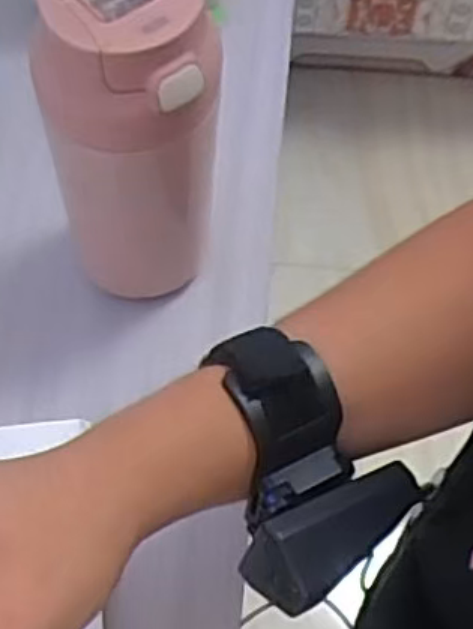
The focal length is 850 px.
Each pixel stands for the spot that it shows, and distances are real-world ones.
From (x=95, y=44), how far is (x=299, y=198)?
4.506 ft

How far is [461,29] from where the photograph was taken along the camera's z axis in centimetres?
158.9

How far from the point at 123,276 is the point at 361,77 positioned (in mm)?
1418

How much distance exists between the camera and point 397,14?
5.206 ft

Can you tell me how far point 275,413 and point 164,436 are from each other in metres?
0.04

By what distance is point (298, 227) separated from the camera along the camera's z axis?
5.588 feet

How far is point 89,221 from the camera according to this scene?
425mm

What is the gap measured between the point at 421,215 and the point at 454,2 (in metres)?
0.39

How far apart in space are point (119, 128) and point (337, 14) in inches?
50.57

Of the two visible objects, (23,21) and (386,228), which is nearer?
(23,21)

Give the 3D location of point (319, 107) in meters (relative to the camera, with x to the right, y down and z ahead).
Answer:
(0.151, -0.385, 1.717)

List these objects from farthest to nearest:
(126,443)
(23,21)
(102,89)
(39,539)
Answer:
(23,21) → (102,89) → (126,443) → (39,539)

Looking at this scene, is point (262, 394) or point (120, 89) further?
point (120, 89)

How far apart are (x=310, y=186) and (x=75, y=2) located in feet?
4.49

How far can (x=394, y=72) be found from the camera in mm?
1803

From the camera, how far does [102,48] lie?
0.34m

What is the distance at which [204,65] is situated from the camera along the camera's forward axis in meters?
0.36

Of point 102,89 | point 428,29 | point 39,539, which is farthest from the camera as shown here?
point 428,29

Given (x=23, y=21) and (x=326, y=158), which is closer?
(x=23, y=21)

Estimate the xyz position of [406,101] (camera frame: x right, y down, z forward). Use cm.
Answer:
(32.3, -40.5, 177.8)

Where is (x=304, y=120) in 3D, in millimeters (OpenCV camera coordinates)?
(122, -359, 1703)

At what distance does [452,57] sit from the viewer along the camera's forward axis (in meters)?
1.82

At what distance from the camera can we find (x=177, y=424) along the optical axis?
29.1cm
